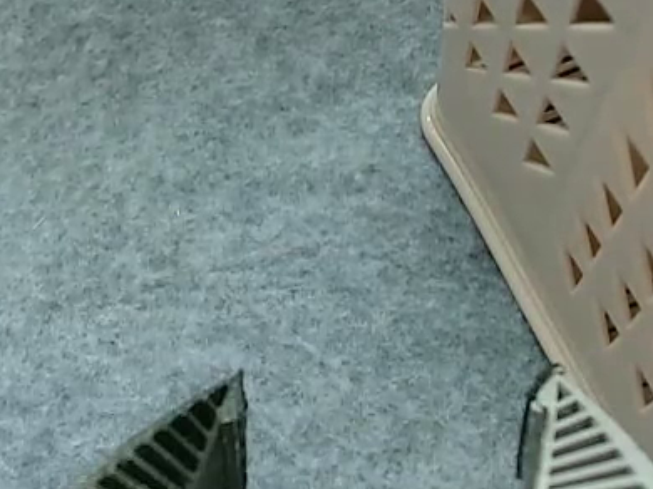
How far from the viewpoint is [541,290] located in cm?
20.0

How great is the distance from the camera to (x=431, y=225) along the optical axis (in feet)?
0.741

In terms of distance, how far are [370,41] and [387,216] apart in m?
0.067

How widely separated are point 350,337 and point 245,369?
31 millimetres

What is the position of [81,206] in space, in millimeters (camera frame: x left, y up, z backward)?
(77, 12, -235)

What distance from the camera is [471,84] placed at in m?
0.195

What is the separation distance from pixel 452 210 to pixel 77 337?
0.116 meters

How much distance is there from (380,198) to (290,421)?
73mm

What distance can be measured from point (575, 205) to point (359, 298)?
7.1 centimetres

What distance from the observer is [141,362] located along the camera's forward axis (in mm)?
211

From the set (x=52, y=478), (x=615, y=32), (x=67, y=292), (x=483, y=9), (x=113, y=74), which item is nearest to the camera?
(x=615, y=32)

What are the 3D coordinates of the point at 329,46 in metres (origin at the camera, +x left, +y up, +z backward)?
(-0.001, 0.066, -0.258)

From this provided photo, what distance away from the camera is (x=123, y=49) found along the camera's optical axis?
0.263 m

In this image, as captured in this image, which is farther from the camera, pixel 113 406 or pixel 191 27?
pixel 191 27

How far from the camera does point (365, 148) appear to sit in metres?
0.239

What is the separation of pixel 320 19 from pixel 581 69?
0.138 metres

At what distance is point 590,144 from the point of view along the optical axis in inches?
5.87

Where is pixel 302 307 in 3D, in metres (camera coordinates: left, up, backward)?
(0.007, -0.018, -0.216)

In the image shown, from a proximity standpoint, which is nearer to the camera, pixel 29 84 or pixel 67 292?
pixel 67 292

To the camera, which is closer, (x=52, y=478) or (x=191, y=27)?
(x=52, y=478)

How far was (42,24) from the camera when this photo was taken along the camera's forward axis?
0.270 m

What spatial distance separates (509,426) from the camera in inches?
7.80

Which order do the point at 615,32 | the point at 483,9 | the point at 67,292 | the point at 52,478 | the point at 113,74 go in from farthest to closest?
the point at 113,74
the point at 67,292
the point at 52,478
the point at 483,9
the point at 615,32
